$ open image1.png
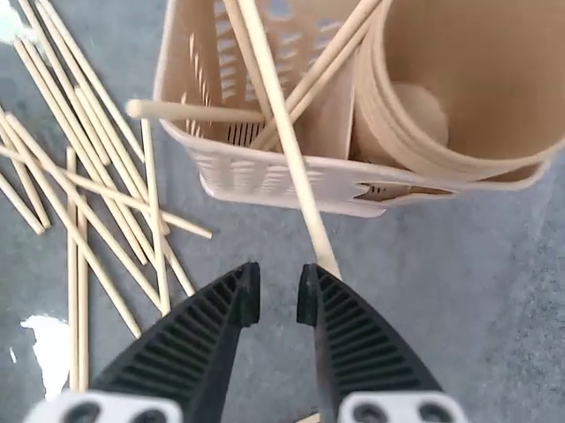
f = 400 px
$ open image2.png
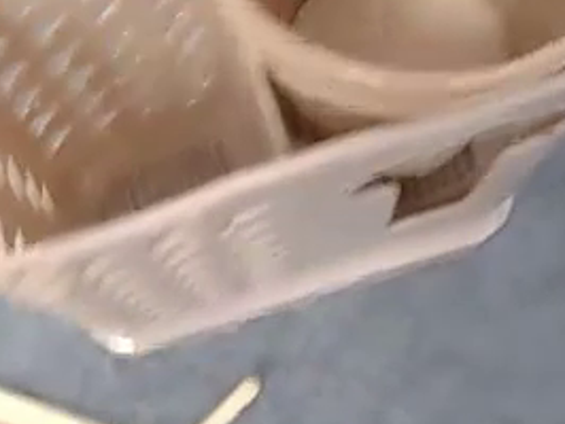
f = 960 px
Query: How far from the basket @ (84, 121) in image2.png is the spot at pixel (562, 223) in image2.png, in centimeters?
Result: In the real scene, the spot at pixel (562, 223) in image2.png and the basket @ (84, 121) in image2.png are separated by 15.5 cm, point to point.
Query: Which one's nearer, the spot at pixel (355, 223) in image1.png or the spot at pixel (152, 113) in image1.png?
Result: In the comparison between the spot at pixel (355, 223) in image1.png and the spot at pixel (152, 113) in image1.png, the closer to the camera is the spot at pixel (152, 113) in image1.png.
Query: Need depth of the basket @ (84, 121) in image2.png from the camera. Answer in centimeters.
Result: The basket @ (84, 121) in image2.png lies at roughly 28.6 cm from the camera.
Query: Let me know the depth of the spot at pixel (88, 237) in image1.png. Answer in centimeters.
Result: The camera sees the spot at pixel (88, 237) in image1.png at a depth of 27.8 cm.
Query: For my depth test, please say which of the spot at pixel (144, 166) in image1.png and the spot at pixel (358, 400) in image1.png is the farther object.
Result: Of the two, the spot at pixel (144, 166) in image1.png and the spot at pixel (358, 400) in image1.png, the farther is the spot at pixel (144, 166) in image1.png.
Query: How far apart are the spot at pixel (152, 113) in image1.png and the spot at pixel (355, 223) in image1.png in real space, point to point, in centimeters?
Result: In the real scene, the spot at pixel (152, 113) in image1.png and the spot at pixel (355, 223) in image1.png are separated by 21.2 cm, point to point.
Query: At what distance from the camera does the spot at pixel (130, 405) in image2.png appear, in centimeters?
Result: The z-distance from the camera to the spot at pixel (130, 405) in image2.png is 31.0 cm.
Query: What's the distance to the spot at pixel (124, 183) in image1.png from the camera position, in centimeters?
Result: From the lens, the spot at pixel (124, 183) in image1.png is about 28.6 cm away.
